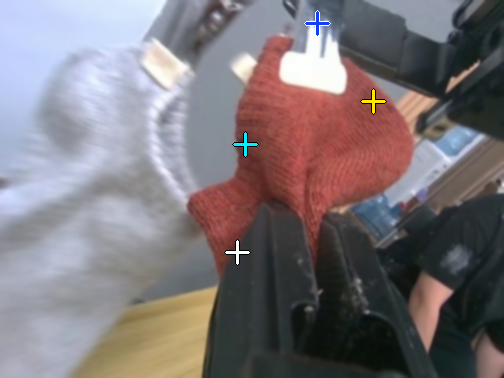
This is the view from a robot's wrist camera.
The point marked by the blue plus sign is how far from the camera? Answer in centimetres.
12.0 centimeters
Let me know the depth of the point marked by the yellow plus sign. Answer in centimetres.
10.9 centimeters
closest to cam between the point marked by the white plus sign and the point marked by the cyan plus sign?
the point marked by the white plus sign
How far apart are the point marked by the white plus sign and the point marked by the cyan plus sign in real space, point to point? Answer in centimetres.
3.9 centimeters
